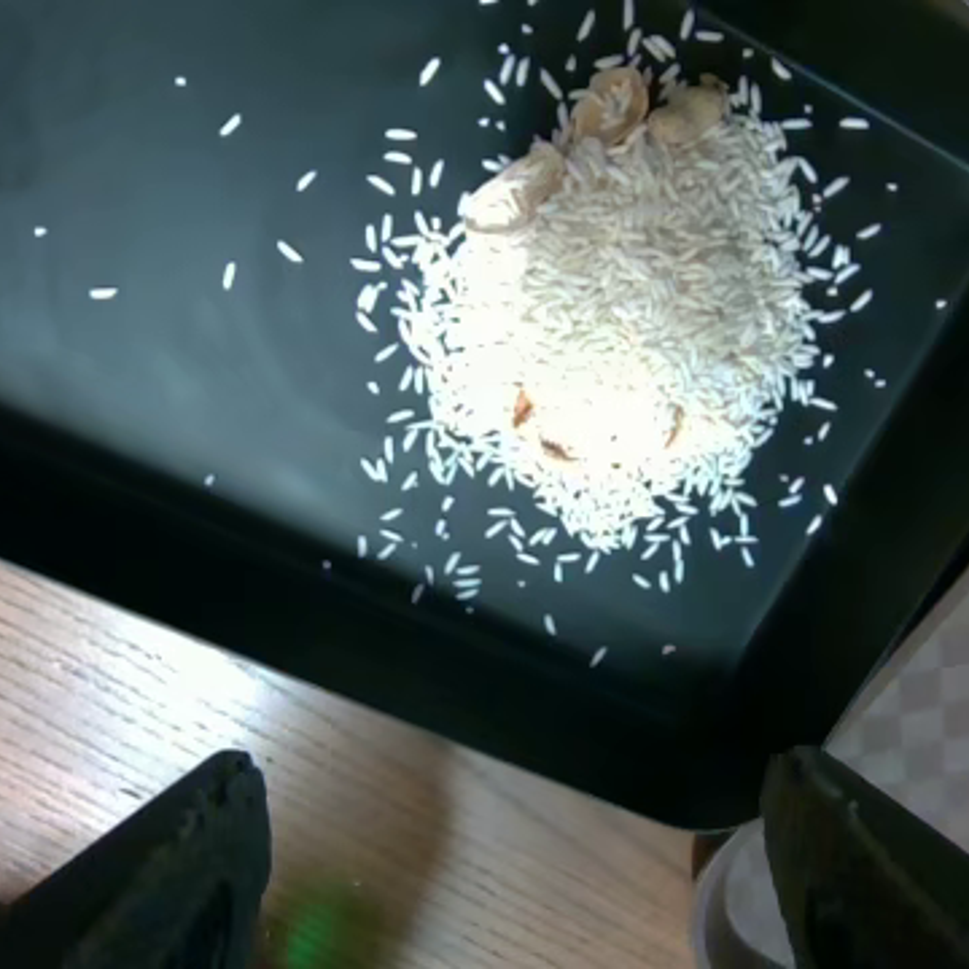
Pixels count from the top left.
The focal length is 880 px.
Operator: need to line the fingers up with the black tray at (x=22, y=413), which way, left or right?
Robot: left
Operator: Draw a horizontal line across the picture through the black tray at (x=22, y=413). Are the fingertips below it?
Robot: Yes.
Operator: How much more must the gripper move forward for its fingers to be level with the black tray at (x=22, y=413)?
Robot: It's 13.6 cm.
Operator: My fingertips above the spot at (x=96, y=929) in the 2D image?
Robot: Yes.
